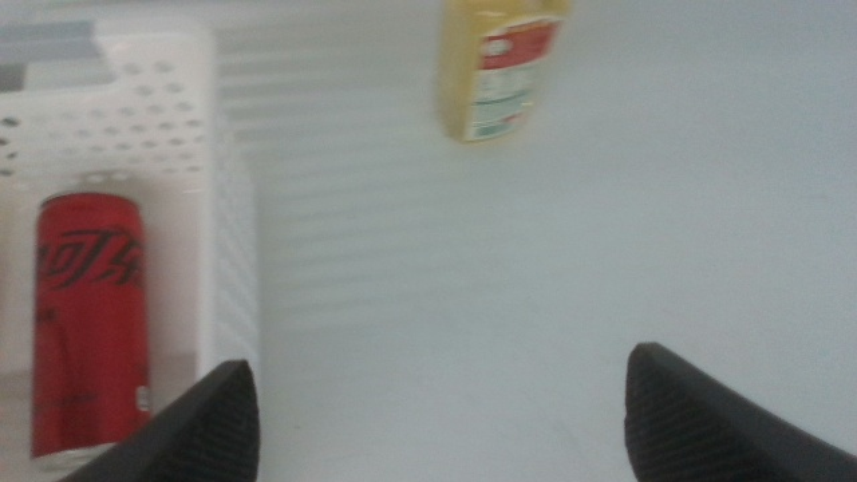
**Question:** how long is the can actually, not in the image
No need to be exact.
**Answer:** 133 mm.

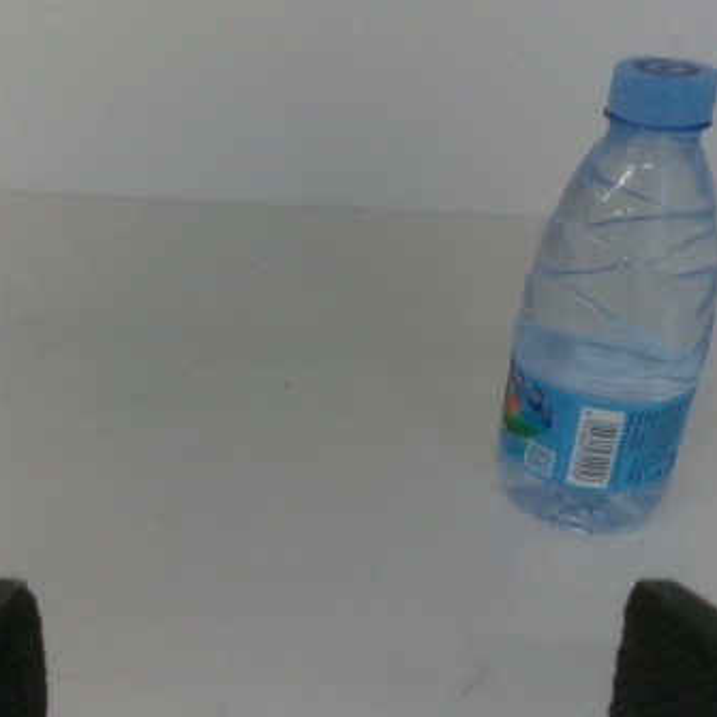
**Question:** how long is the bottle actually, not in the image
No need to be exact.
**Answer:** 164 mm.

